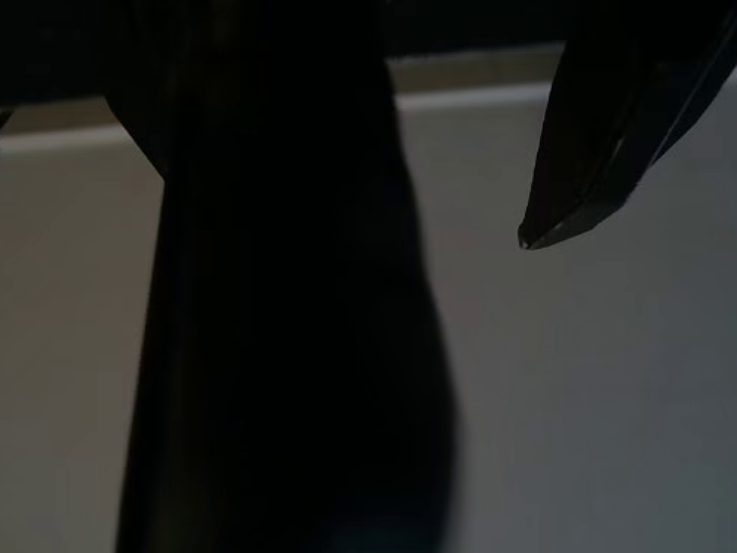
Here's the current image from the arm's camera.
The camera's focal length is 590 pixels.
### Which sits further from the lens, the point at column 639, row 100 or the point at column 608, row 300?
point at column 608, row 300

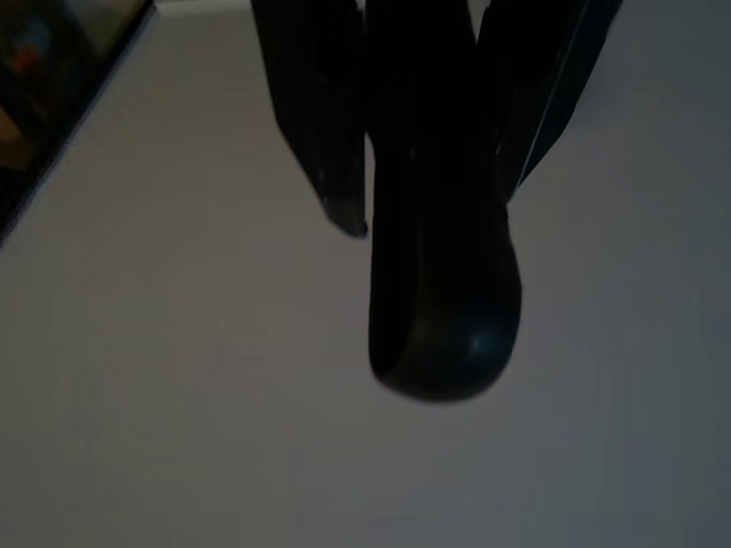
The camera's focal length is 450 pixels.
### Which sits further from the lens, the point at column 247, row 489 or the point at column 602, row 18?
point at column 247, row 489

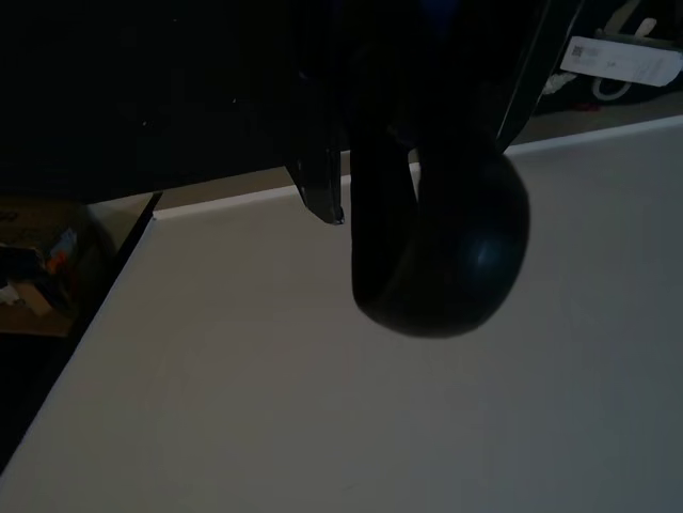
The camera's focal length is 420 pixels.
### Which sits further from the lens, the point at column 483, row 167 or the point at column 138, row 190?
point at column 138, row 190

